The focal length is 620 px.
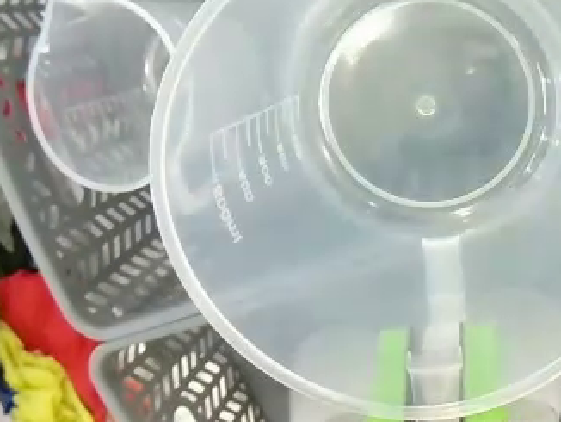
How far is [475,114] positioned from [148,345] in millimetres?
263

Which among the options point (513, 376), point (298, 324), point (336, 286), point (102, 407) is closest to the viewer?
point (513, 376)

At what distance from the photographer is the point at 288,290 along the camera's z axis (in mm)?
146

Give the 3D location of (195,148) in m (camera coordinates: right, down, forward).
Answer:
(-0.018, -0.013, 0.127)

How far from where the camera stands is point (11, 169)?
0.318m

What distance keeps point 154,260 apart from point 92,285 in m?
0.055

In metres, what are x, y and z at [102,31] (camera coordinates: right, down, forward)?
(-0.097, -0.093, 0.316)

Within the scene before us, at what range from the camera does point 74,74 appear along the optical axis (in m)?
0.325

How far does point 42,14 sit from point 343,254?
0.970 ft

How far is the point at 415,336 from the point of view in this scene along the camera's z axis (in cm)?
14.1

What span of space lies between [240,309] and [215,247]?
0.54 inches

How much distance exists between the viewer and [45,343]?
1.451 meters

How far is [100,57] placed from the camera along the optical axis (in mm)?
337

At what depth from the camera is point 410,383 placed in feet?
0.398

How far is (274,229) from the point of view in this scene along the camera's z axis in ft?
0.516

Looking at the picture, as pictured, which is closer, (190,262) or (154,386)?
(190,262)

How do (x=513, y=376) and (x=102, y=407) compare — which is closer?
(x=513, y=376)

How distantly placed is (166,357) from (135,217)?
0.298ft

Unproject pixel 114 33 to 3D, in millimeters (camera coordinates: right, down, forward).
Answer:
(-92, -95, 324)

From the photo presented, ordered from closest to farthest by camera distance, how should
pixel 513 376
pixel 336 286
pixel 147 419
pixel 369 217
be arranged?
pixel 513 376 < pixel 336 286 < pixel 369 217 < pixel 147 419

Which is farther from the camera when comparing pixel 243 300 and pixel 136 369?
pixel 136 369

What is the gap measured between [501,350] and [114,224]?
297mm

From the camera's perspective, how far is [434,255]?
184 millimetres
